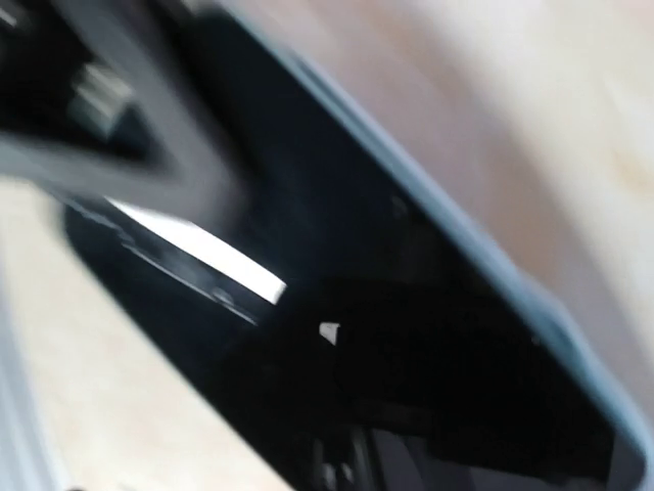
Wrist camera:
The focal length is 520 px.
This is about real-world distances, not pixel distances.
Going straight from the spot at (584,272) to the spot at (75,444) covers 22.1 cm.
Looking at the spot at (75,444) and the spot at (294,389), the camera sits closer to the spot at (294,389).
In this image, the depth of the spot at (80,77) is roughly 10.7 cm.
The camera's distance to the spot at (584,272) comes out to 12.7 cm.
